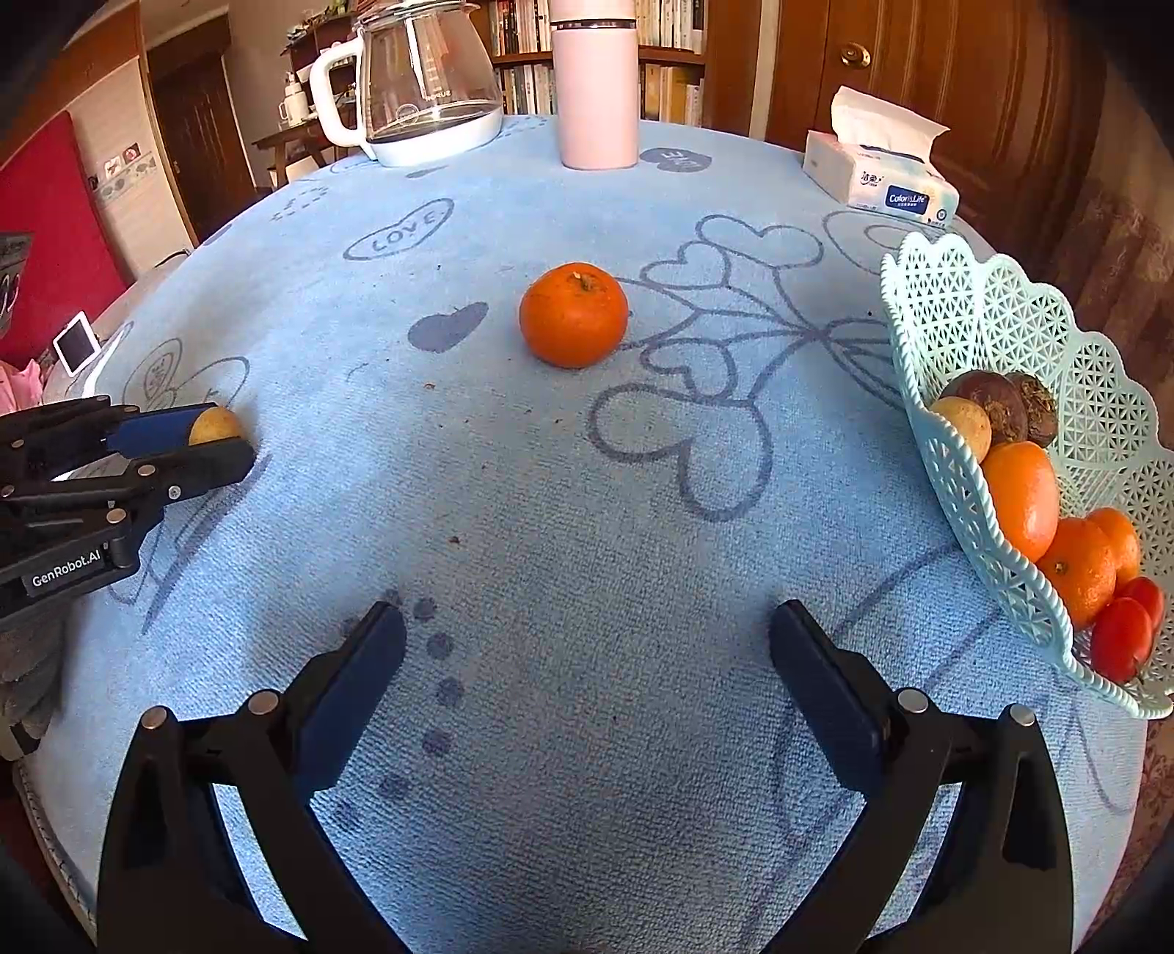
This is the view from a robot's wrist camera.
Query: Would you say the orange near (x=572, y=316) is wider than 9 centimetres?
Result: No.
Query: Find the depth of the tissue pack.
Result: Approximately 23.4 centimetres.
